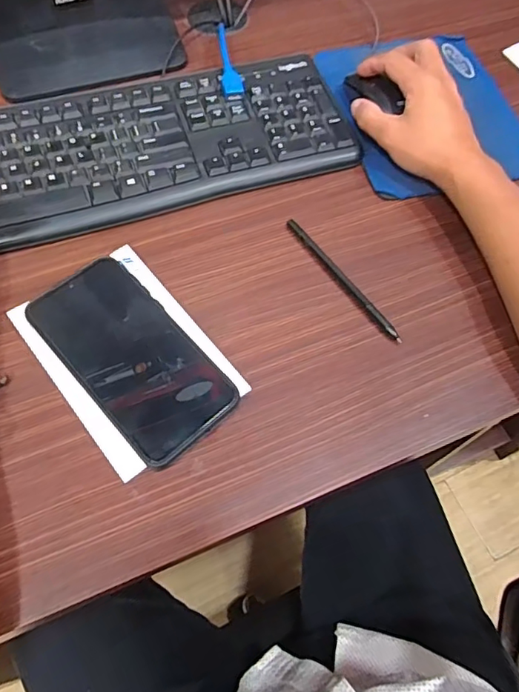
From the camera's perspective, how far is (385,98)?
47.3 cm

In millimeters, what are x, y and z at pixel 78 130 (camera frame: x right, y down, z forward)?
(-162, -193, 454)

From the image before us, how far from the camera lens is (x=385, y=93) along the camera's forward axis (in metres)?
0.47

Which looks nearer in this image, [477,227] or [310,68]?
[477,227]

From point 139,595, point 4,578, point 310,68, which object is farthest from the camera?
point 139,595

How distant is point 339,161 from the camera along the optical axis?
18.21 inches

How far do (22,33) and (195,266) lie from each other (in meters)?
0.34

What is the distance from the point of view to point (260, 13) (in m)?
0.58

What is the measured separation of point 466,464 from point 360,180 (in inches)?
34.63

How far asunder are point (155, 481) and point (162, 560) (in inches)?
1.94

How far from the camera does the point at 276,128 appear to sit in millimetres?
468

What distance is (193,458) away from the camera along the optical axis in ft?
1.13

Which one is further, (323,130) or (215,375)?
(323,130)

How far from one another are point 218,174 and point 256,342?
0.16 metres

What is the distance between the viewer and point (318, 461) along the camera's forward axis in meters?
0.35

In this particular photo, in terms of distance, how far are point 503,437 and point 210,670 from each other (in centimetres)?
76.9

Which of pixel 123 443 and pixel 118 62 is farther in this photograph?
pixel 118 62

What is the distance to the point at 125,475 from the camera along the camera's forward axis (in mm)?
337

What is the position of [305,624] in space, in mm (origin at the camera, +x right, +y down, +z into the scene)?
(55, 331, 604)

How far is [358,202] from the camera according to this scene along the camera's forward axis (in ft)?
1.50

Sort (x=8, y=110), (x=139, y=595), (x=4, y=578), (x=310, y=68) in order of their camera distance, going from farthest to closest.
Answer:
1. (x=139, y=595)
2. (x=310, y=68)
3. (x=8, y=110)
4. (x=4, y=578)

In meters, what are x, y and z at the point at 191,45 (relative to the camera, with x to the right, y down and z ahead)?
(-0.073, -0.324, 0.548)

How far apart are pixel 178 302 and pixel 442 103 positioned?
0.28 metres
